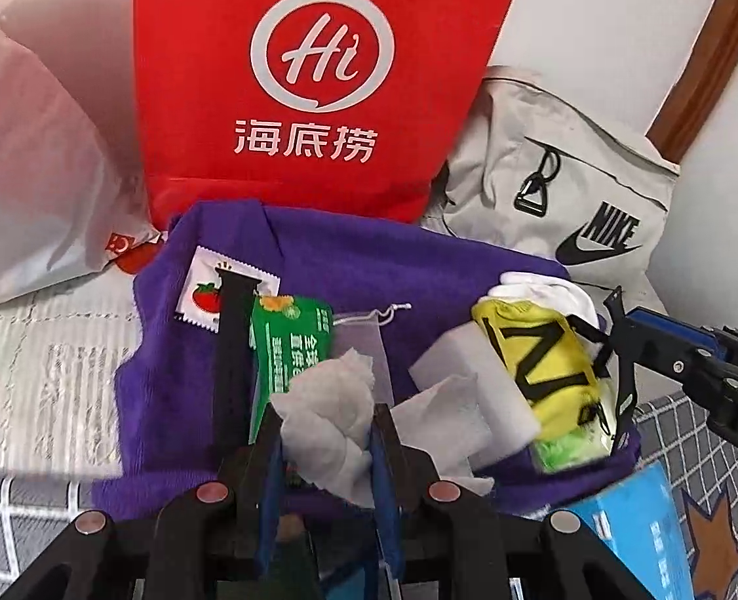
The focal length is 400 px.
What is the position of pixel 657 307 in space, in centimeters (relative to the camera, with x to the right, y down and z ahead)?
(41.5, 0.6, 46.8)

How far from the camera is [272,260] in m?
0.285

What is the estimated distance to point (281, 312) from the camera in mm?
255

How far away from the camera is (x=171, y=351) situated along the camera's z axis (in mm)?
200

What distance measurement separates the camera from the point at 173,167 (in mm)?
245

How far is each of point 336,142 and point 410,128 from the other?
5.3cm

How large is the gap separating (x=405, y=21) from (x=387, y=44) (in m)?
0.019

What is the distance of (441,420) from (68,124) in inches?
10.04

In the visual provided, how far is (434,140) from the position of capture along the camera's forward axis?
0.910ft

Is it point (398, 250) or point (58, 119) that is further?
point (398, 250)

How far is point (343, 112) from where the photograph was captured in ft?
0.793

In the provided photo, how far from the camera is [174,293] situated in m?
0.218

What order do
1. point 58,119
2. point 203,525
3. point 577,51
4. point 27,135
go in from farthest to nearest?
point 577,51
point 58,119
point 27,135
point 203,525

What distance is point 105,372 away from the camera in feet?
0.678

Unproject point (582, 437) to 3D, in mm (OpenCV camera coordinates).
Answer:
(151, 92, 240)

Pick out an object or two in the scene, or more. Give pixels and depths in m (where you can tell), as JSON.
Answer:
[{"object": "purple towel", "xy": [366, 265], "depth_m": 0.312}, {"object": "white sponge block", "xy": [495, 390], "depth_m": 0.217}, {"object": "blue tissue pack", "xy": [641, 534]}, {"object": "red paper bag", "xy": [320, 22], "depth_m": 0.188}, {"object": "crumpled white tissue", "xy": [333, 416], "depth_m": 0.104}, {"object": "green-tinted pack", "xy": [572, 442], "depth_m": 0.240}]

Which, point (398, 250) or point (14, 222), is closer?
point (14, 222)

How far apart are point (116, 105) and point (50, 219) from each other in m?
0.136
